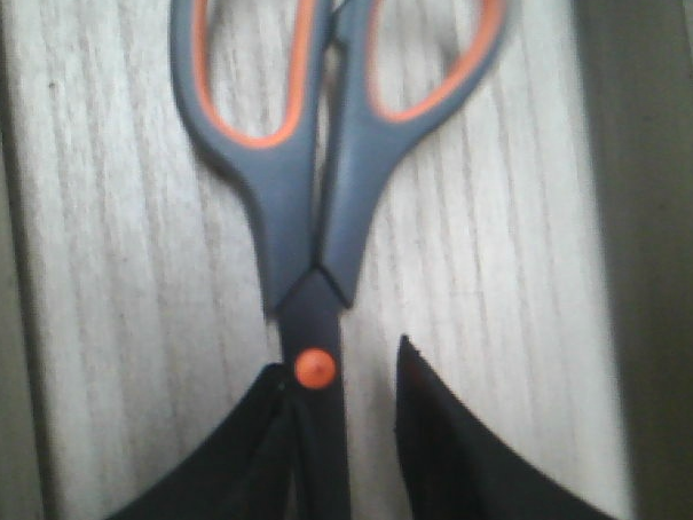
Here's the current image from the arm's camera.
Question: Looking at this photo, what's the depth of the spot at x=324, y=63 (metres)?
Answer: It's 0.155 m away.

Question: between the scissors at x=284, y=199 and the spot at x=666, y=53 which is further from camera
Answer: Farther: the spot at x=666, y=53

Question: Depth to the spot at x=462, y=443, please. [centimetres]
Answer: I'd estimate 8.1 cm.

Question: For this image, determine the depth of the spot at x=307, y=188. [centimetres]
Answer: About 14.8 cm from the camera.

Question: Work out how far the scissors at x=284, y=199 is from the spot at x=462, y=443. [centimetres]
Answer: ~8.3 cm

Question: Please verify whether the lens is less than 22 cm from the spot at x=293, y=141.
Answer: yes

